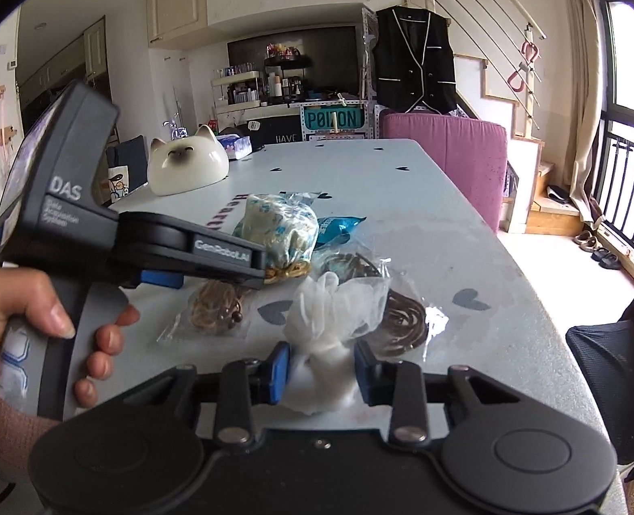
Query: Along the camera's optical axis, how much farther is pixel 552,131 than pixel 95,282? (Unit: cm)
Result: Around 164.7 cm
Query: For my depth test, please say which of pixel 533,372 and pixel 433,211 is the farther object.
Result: Pixel 433,211
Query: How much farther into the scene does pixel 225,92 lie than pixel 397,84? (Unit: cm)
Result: Around 34.9 cm
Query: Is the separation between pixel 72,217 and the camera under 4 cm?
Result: Nope
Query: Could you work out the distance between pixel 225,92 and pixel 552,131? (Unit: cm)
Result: Around 259.2 cm
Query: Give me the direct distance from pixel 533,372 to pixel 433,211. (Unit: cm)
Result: Around 25.9 cm
